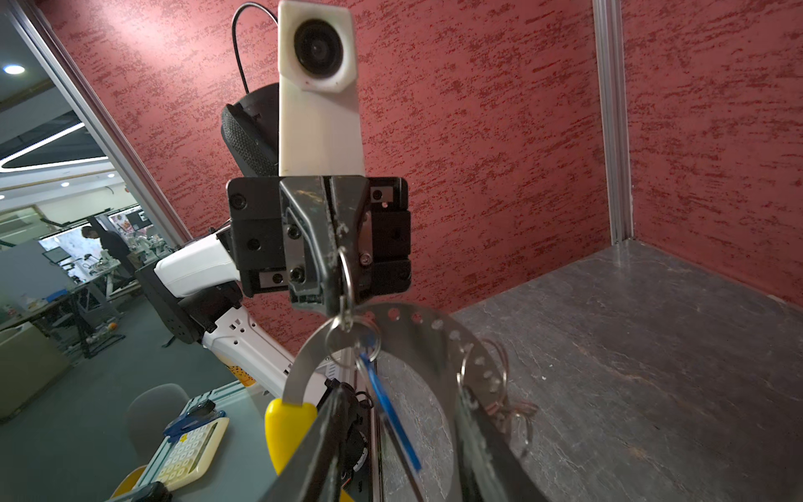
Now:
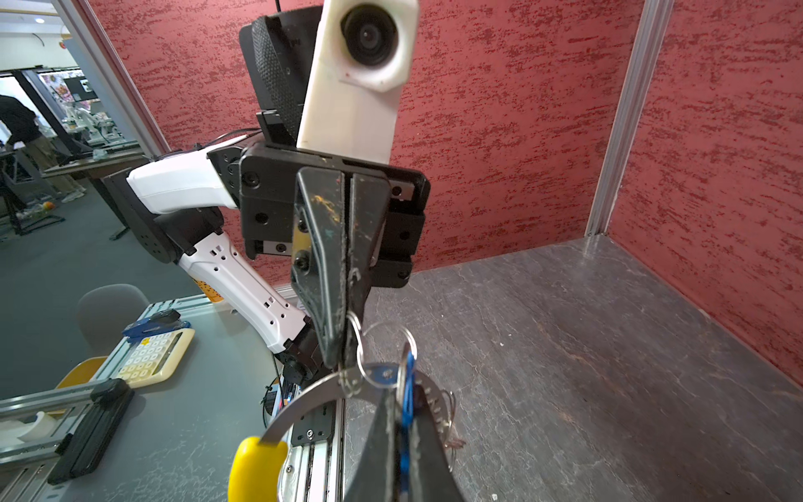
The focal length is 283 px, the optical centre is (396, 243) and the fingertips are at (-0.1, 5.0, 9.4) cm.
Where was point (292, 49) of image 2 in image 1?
[256, 123]
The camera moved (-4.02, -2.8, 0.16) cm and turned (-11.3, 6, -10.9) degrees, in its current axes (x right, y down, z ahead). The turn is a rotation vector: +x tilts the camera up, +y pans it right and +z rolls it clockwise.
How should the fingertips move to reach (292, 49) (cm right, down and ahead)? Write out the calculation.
Match in image 1: (256, 123)
Lens distortion: small
Without the rotation = (256, 123) rotated by (11.3, -6, 10.9) degrees = (232, 6)
Shift in x = 232 − 292 = -60 px
Pixels from centre = 232 − 396 = -164 px
Depth = (focal length × move right − pixels from centre × move ahead) ÷ shift = (283 × (-4.02) − (-164) × 0.16) ÷ (-60) = (-1137.66 − (-26.24)) ÷ (-60) = -1111.42 ÷ (-60) = 18.5 cm
Right of the camera ≈ -6.9 cm
Down from the camera ≈ -12.0 cm
From the fingertips = (right, down, depth) − fingertips = (-6.9, -12.0, 18.5) − (-0.1, 5.0, 9.4) = (-6.8, -17.0, 9.1) cm
Would the fingertips close on that exact spot? no
